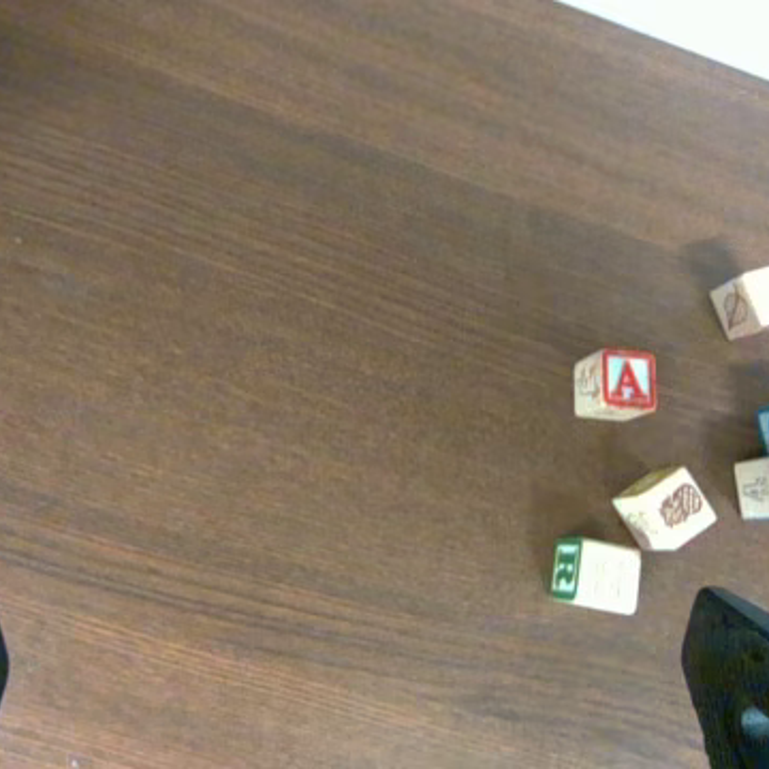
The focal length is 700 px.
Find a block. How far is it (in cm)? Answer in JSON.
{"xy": [663, 509], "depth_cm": 34.1}
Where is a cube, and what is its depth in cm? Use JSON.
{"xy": [759, 300], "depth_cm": 38.1}
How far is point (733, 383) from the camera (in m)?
0.400
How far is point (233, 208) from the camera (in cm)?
37.8
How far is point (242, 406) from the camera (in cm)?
35.2
